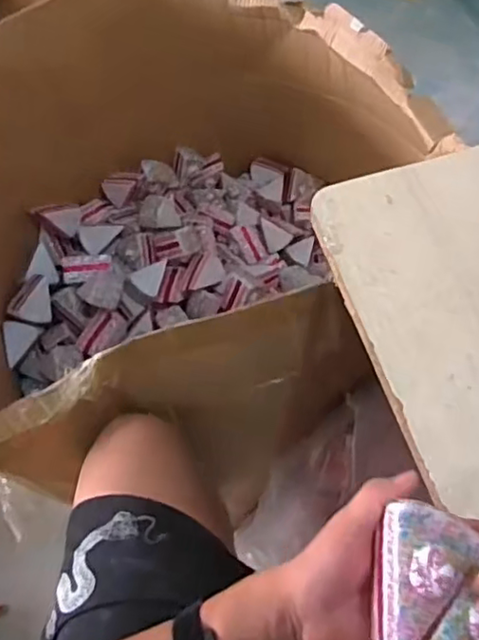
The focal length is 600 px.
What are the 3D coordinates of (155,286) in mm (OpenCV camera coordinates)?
(-152, -68, 1181)

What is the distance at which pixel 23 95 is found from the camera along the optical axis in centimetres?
108.5

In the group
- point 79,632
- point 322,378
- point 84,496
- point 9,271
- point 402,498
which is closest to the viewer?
point 402,498

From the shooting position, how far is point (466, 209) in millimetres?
705

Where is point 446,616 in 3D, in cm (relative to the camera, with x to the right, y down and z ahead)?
(13.1, 18.4, 36.8)

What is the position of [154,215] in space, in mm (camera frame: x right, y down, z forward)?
(-163, -215, 1239)

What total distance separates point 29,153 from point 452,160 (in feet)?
2.52

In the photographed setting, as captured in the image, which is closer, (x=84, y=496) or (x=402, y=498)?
(x=402, y=498)

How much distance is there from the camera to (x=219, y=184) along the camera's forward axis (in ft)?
4.62

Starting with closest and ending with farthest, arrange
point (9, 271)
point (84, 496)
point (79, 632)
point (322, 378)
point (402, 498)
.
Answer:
point (402, 498), point (79, 632), point (84, 496), point (322, 378), point (9, 271)

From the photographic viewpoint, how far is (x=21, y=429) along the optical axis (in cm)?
72.5

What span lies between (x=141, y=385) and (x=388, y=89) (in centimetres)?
61.0

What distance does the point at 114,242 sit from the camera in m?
1.24

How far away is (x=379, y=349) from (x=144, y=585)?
322 millimetres

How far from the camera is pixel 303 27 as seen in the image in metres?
1.05

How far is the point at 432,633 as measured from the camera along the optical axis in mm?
364

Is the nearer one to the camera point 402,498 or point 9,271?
point 402,498

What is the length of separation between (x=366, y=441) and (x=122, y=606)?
410 mm

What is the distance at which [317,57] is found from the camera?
1.12 metres

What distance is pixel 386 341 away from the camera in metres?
0.64

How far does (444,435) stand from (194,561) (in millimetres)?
273

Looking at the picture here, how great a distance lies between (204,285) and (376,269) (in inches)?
22.17
